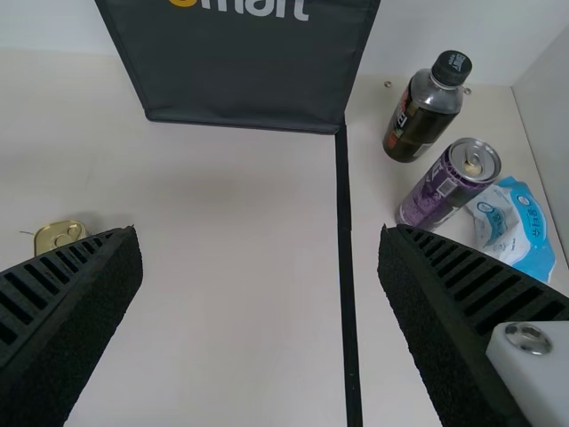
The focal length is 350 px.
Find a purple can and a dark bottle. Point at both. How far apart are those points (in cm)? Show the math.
Purple can: at (444, 187), depth ~ 36.9 cm
Dark bottle: at (425, 110), depth ~ 43.0 cm
Difference in the image plane ~ 9.9 cm
Depth difference = 43.0 - 36.9 = 6.1 cm
Straight-line distance = sqrt(difference in the image plane**2 + depth difference**2) = sqrt(9.9**2 + 6.1**2) = 11.6 cm
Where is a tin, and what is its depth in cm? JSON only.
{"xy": [59, 236], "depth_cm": 39.7}
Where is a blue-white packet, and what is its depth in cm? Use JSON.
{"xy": [510, 226], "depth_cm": 42.7}
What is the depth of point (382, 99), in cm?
58.1
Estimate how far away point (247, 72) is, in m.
0.44
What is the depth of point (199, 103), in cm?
49.7
